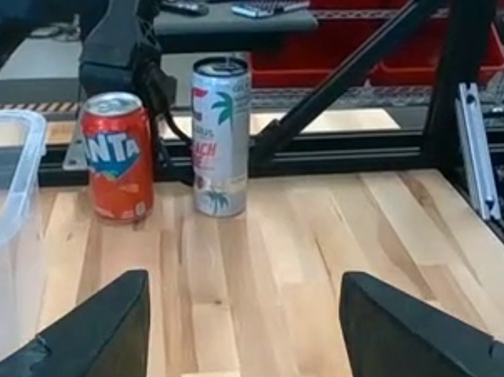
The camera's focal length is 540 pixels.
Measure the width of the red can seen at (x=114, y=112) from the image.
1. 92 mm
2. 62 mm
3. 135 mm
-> 2
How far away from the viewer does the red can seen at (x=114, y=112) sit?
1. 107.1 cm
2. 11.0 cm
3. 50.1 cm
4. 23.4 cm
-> 3
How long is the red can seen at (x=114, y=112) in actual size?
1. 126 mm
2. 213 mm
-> 1
